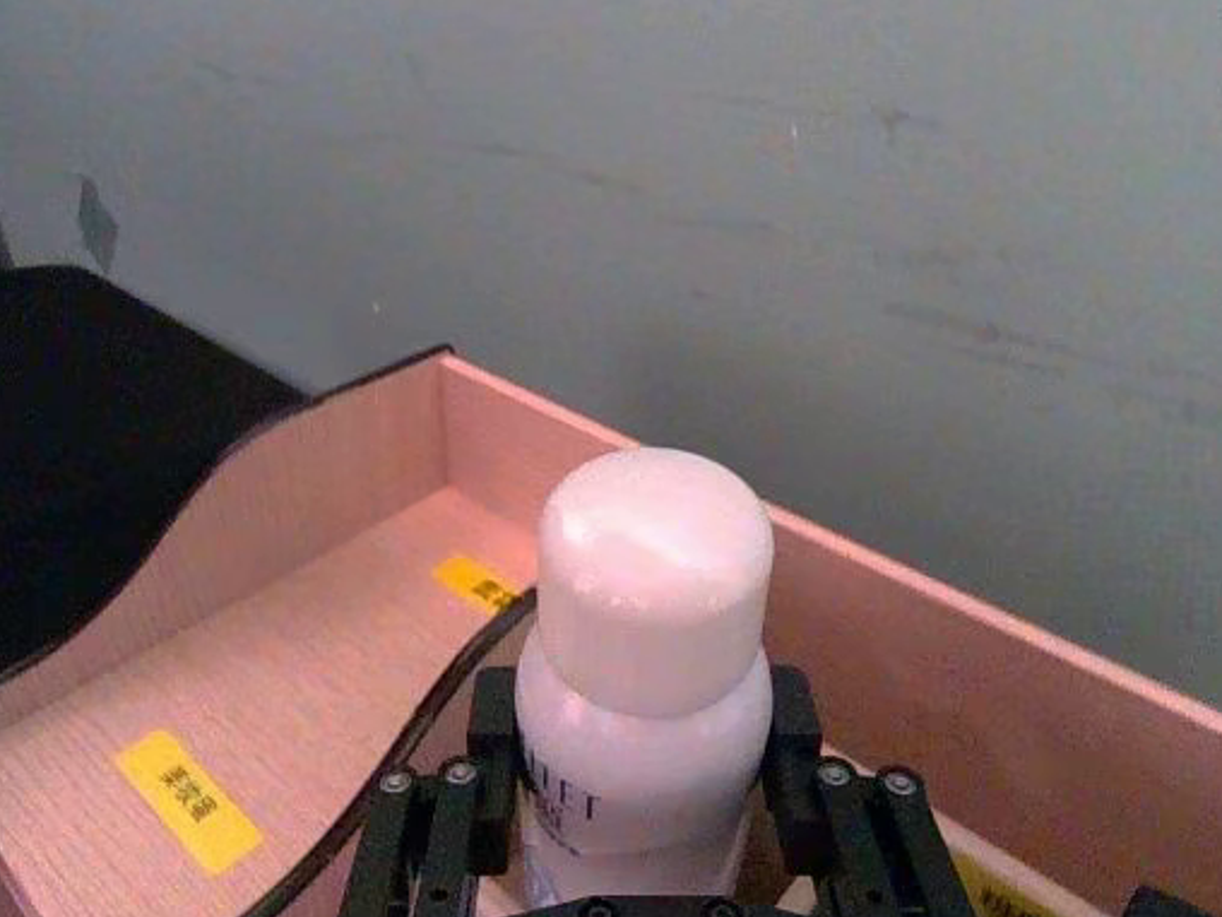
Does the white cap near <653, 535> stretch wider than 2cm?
Yes
